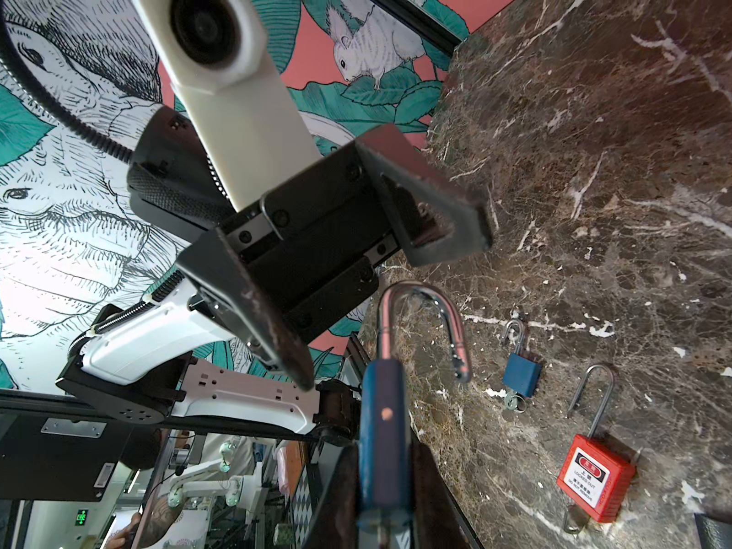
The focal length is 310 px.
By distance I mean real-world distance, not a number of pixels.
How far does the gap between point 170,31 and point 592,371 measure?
352mm

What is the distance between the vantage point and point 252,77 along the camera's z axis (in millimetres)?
137

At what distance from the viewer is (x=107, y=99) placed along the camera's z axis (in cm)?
61.3

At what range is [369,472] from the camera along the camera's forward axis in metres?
0.072

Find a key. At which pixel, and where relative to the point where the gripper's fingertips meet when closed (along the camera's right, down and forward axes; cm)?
(514, 401), offset (15.9, 7.8, 23.3)

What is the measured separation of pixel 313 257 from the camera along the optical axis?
158 mm

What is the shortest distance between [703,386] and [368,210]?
0.846 feet

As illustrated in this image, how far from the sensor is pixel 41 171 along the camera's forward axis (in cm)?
60.5

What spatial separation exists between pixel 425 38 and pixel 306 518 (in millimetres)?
1087

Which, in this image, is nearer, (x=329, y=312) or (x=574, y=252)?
(x=329, y=312)

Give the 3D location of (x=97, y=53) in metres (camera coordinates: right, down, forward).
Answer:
(-0.486, -0.376, 0.597)

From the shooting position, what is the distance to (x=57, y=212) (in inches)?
24.60

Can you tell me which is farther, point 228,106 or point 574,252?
point 574,252

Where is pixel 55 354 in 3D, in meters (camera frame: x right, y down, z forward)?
(-0.657, 0.159, 0.678)

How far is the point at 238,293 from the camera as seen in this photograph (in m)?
0.099

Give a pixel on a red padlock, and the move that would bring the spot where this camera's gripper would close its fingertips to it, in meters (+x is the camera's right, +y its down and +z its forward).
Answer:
(596,476), offset (0.176, 0.094, 0.133)

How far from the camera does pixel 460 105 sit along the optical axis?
2.090ft

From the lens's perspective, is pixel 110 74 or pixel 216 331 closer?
pixel 216 331

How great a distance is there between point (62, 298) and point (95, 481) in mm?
427
